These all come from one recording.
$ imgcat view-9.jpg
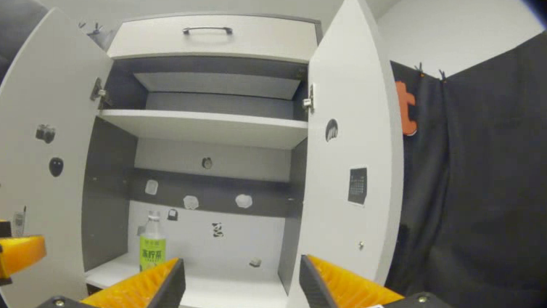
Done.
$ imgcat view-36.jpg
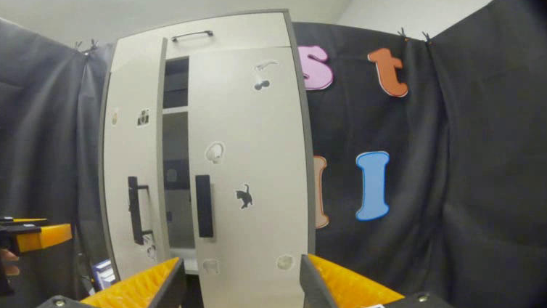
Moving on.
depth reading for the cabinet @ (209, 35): 21.3 inches.
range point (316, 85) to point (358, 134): 10.9 inches.
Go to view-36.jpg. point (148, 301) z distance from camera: 3.1 inches.
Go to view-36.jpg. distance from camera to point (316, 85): 35.4 inches.
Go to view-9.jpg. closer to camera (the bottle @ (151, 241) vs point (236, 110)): The bottle @ (151, 241).
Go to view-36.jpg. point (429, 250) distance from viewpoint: 36.1 inches.
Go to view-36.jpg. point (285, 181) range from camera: 20.0 inches.
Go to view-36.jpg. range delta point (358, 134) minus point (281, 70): 15.0 inches.
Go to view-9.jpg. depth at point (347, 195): 10.0 inches.
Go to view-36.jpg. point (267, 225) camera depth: 19.4 inches.
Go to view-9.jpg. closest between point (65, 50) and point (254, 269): Point (65, 50).
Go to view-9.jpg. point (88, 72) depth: 13.0 inches.
